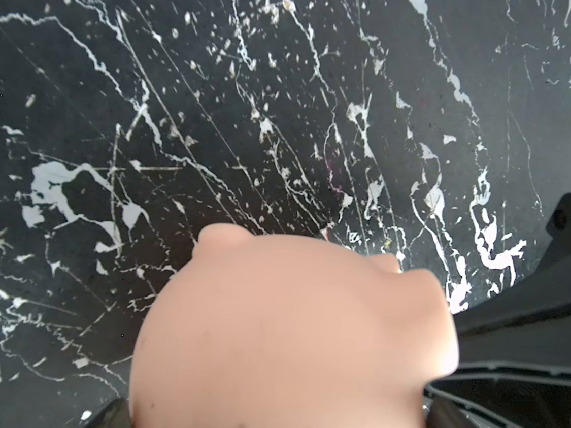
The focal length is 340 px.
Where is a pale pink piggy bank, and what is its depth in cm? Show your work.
Position in the image: (294, 342)
Opposite edges: (130, 377), (422, 397)
Apparent size = √((422 − 130)² + (397 − 377)²) = 293 px
Physical size ≈ 7.5 cm
Distance from the camera = focal length × physical size / apparent size = 340 × 7.5 / 293 = 8.7 cm
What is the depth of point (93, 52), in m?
0.122
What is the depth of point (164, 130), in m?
0.136
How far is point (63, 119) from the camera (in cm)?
12.2
